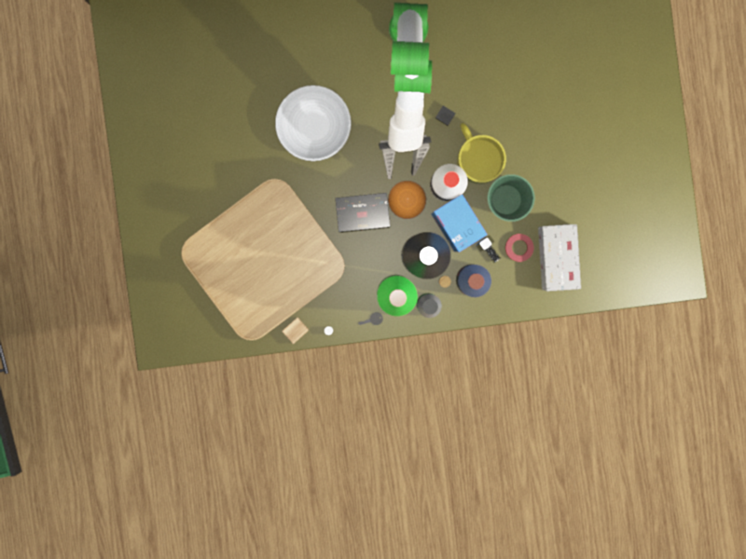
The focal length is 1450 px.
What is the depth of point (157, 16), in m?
2.906
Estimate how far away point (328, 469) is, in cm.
374.1
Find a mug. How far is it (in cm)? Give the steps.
Pixel: (480, 157)
Opposite edges: (478, 184), (484, 135)
Apparent size = √((484 - 478)² + (184 - 135)²) = 49 px
True size ≈ 9.7 cm
Depth = focal length · true size / apparent size = 1450 · 9.7 / 49 = 287.0 cm
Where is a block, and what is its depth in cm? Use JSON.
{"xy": [445, 115], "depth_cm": 289.1}
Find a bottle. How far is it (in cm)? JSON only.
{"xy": [428, 305], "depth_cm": 278.4}
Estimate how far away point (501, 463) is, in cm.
374.0
